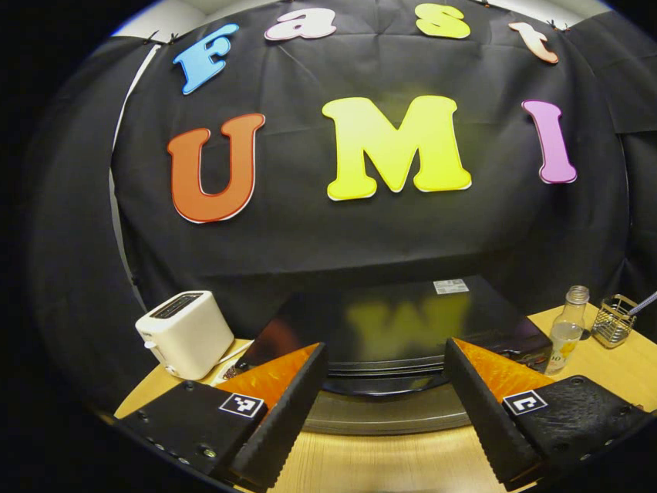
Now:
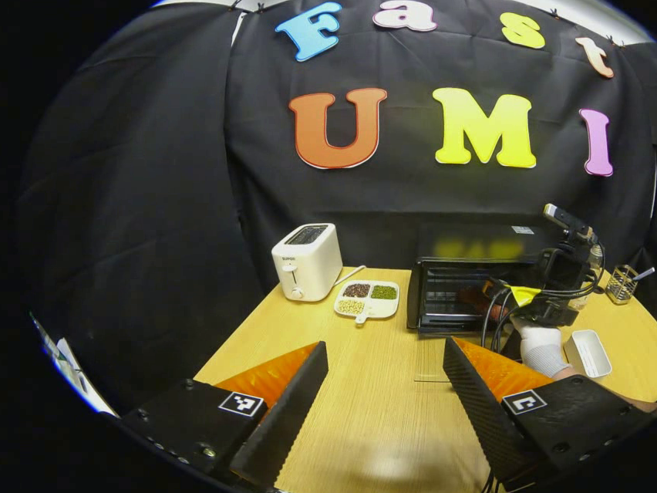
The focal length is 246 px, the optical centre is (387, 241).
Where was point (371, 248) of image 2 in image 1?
[262, 320]
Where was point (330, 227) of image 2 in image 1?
[205, 295]
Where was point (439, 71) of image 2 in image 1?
[332, 80]
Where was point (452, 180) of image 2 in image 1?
[356, 221]
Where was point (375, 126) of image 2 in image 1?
[250, 163]
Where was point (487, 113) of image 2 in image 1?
[396, 123]
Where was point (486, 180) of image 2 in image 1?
[403, 215]
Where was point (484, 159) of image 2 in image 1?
[396, 186]
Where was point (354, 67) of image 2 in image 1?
[235, 93]
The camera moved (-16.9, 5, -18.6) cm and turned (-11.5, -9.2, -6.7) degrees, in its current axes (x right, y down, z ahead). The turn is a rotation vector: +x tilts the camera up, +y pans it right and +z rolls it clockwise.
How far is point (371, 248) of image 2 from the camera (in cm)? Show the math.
Same point in image 1: (262, 320)
Lens distortion: too large to triangulate
Estimated depth ≈ 78.1 cm
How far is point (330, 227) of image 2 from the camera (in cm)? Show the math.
Same point in image 1: (205, 295)
Lens distortion: too large to triangulate
Estimated depth ≈ 67.9 cm
